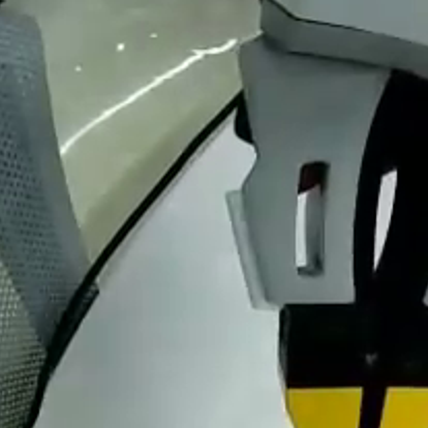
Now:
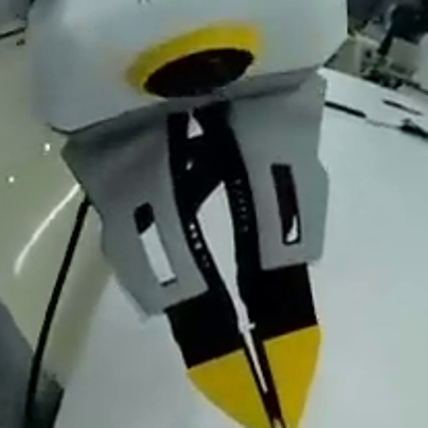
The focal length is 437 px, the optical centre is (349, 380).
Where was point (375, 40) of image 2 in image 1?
out of view
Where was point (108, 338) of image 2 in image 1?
[158, 255]
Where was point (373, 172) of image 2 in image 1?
out of view
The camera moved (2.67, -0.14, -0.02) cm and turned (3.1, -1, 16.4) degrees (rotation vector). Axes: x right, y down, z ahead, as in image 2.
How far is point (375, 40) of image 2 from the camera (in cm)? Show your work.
In image 1: out of view, so can't triangulate
Depth by eye ≈ 334.8 cm
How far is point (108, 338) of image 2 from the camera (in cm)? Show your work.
In image 1: (158, 255)
Lens distortion: too large to triangulate
Depth by eye ≈ 25.5 cm
